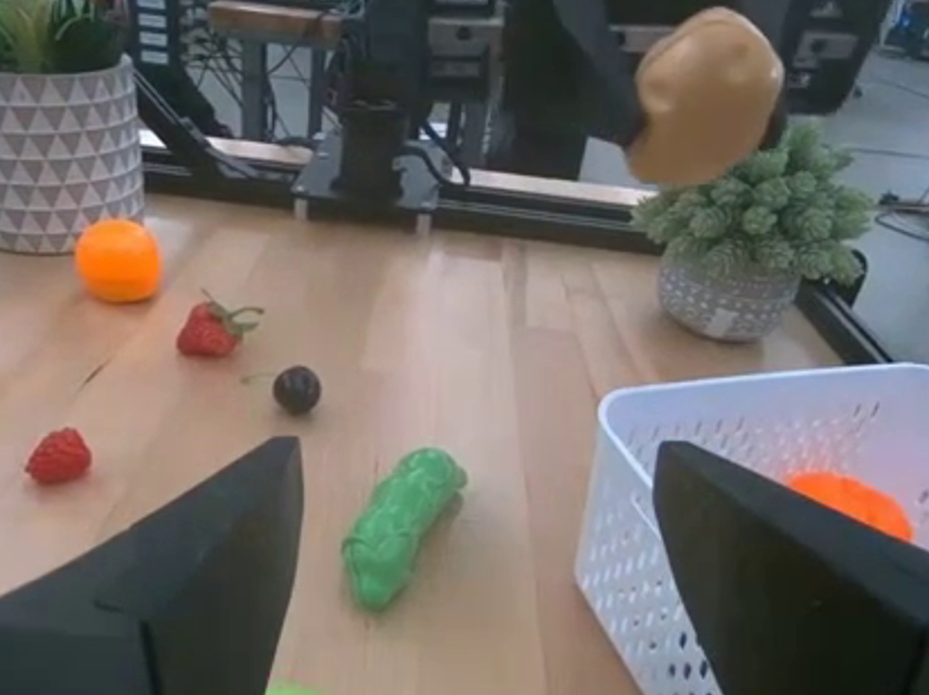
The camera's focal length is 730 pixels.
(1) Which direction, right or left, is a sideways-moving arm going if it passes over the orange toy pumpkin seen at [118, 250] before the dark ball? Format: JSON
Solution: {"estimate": "right"}
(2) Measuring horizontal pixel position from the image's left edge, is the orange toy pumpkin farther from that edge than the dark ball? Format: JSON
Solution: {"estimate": "no"}
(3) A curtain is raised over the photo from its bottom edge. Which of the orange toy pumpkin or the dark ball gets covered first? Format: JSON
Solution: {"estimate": "the dark ball"}
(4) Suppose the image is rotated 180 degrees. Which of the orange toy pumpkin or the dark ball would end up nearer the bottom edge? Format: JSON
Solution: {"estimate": "the orange toy pumpkin"}
